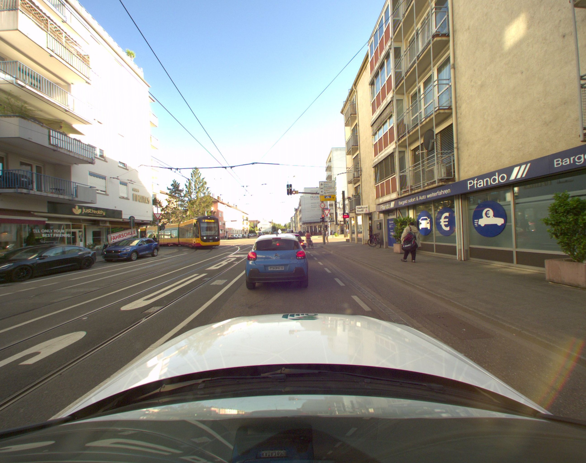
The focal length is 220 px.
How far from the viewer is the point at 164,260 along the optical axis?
13885 mm

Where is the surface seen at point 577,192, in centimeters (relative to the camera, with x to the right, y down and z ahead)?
(634, -84, 496)

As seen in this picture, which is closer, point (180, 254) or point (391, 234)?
point (391, 234)

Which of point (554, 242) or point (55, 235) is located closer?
point (554, 242)

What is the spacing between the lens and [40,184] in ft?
48.1

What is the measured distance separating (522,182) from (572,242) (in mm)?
2930

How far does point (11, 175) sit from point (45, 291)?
9.50m

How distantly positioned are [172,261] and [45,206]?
345 inches

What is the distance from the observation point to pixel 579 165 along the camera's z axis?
454cm

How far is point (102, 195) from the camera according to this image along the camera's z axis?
1779cm

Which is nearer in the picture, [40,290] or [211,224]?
[40,290]

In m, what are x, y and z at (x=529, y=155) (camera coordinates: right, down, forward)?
(6.23, -1.97, 5.88)

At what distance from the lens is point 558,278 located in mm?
4639

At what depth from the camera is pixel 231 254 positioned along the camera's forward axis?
15644 mm

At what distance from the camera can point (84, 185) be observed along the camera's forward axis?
16.3 metres

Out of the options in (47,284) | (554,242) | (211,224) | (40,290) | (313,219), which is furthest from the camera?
(313,219)

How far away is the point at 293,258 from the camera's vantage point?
18.9 ft

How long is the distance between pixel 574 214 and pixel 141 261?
18.9 metres

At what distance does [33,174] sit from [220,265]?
1463cm

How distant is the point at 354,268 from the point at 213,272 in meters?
5.54

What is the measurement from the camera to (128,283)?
23.9 ft

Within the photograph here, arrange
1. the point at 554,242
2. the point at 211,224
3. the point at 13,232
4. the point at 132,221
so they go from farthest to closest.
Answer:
1. the point at 211,224
2. the point at 132,221
3. the point at 13,232
4. the point at 554,242

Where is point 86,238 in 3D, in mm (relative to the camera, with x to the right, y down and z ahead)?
(-17392, 677, 18059)
